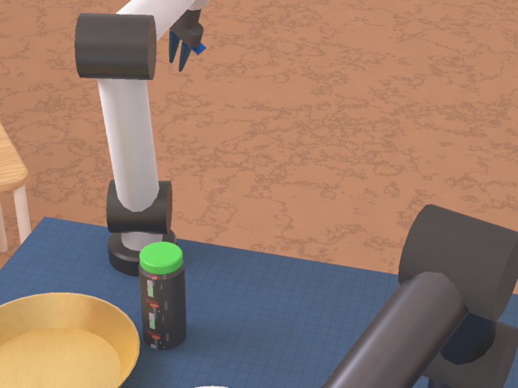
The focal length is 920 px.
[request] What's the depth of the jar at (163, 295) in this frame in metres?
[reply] It's about 1.19 m away.
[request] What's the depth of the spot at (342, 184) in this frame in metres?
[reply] It's about 3.01 m away.
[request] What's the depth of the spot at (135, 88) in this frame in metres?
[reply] It's about 1.16 m away.
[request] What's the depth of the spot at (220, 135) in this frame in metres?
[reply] It's about 3.28 m away.
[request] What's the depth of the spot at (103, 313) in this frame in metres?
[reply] It's about 1.27 m away.
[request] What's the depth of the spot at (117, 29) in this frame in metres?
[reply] It's about 1.10 m away.
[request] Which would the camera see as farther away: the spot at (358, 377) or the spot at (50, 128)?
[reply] The spot at (50, 128) is farther.
